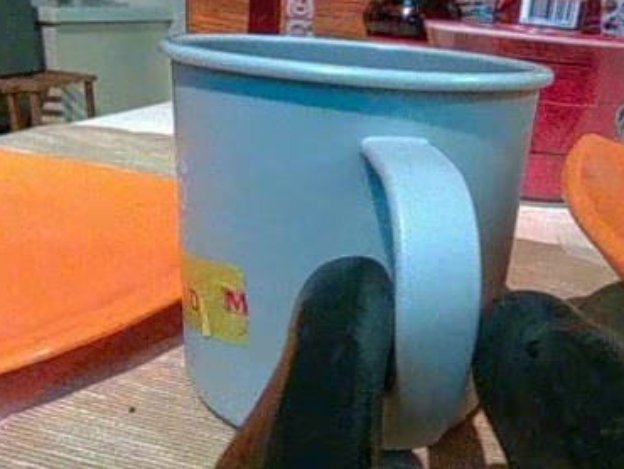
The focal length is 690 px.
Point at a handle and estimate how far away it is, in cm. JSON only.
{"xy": [425, 272], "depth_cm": 9.5}
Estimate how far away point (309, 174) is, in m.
0.12
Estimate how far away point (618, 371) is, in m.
0.08
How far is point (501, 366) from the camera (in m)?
0.09
